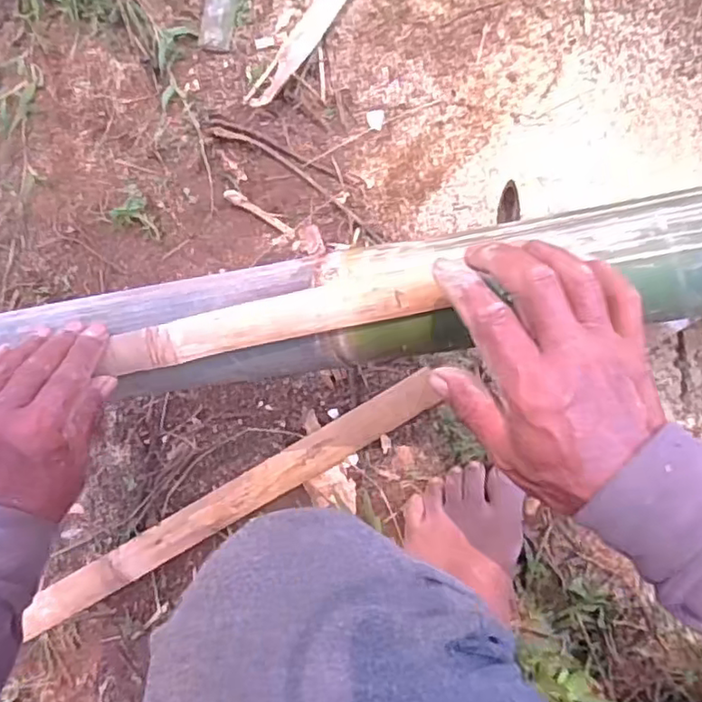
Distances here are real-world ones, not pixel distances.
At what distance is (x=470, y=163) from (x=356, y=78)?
150mm

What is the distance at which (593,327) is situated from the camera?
0.33m

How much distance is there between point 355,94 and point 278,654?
1.917ft

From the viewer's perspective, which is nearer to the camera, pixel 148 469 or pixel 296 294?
pixel 296 294

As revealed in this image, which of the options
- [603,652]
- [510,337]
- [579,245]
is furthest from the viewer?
[603,652]

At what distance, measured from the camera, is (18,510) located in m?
0.38

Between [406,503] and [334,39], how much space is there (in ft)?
1.58

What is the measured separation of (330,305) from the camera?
411mm

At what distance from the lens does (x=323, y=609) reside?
0.670 feet

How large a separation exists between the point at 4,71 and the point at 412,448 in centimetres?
62.4

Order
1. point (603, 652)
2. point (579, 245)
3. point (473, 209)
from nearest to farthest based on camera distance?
1. point (579, 245)
2. point (603, 652)
3. point (473, 209)

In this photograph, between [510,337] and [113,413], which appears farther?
[113,413]

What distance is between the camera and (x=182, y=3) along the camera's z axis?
68.2cm

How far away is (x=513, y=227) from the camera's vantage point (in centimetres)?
41.9

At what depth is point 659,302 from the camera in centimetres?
39.8

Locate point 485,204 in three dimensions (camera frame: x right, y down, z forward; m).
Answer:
(0.131, -0.144, 0.626)

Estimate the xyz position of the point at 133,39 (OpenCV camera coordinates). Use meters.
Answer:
(-0.240, -0.344, 0.679)

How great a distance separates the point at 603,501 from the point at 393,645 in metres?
0.16

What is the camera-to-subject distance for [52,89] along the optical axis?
0.69 m

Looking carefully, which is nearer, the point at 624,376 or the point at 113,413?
the point at 624,376

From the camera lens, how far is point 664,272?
0.39m

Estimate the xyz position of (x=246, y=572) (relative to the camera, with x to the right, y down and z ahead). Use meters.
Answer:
(-0.037, 0.078, 0.223)

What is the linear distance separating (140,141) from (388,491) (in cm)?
45.3
